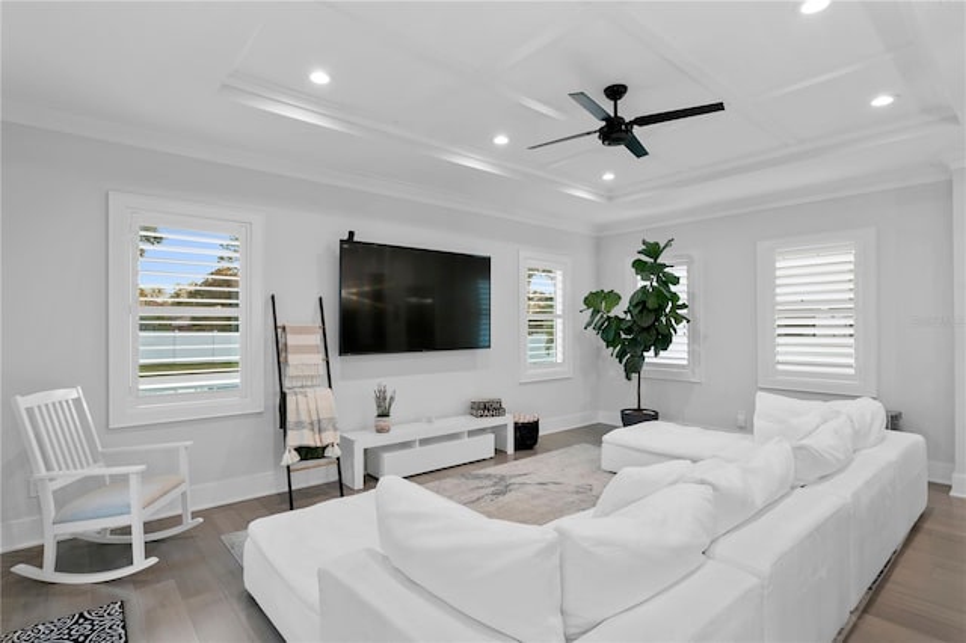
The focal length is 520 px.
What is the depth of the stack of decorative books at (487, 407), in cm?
525.8
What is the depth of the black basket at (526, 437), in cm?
540.6
